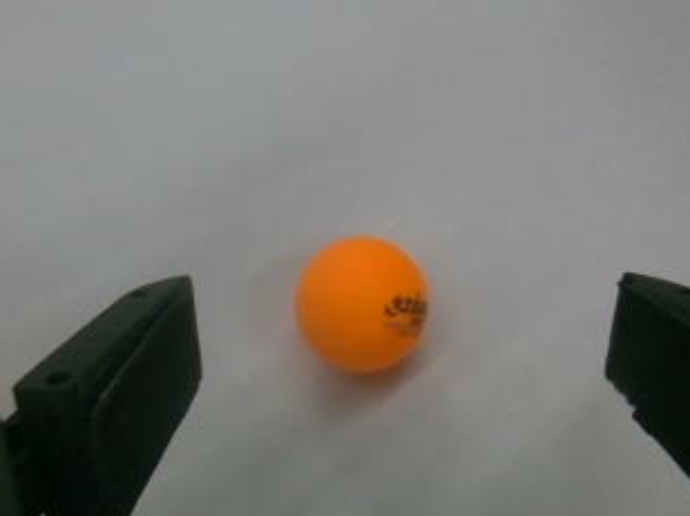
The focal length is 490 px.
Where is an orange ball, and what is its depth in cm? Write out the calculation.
Pixel: (360, 289)
Edges: (301, 274), (419, 333)
Size in the image = √((419 − 301)² + (333 − 274)²) = 132 px
Real size ≈ 3.7 cm
Distance from the camera = focal length × real size / size in the image = 490 × 3.7 / 132 = 13.7 cm
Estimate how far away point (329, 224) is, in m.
0.185
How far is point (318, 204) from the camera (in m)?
0.189
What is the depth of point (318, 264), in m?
0.137
